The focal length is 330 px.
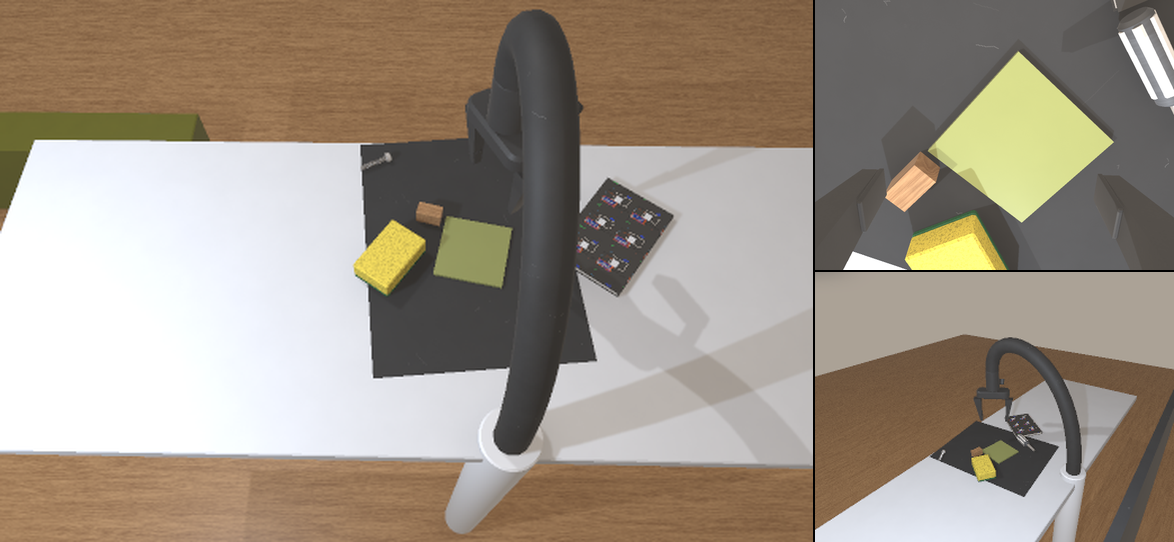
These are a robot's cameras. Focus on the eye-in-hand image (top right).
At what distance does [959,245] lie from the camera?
0.889ft

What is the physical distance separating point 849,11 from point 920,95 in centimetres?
7.7

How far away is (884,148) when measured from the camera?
10.78 inches

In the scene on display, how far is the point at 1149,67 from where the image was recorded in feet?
0.75

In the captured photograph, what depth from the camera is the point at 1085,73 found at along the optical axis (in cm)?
25.2

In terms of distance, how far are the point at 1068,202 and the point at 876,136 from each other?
0.584 feet

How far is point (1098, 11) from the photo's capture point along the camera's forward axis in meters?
0.23

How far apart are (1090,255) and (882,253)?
0.671 ft

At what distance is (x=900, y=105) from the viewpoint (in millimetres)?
259

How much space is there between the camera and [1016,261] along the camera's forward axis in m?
0.32

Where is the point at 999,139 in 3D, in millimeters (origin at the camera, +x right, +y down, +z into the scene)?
(4, 3, 267)

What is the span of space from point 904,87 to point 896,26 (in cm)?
4.5

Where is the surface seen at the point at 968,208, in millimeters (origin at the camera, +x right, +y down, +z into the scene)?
(-24, 67, 298)

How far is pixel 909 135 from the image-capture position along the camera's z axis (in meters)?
0.27

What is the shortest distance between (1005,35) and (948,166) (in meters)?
0.12

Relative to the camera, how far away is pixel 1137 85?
25.6 cm

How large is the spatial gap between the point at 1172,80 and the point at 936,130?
0.18 meters

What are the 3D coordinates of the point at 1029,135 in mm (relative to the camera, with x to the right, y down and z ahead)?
(28, 0, 266)
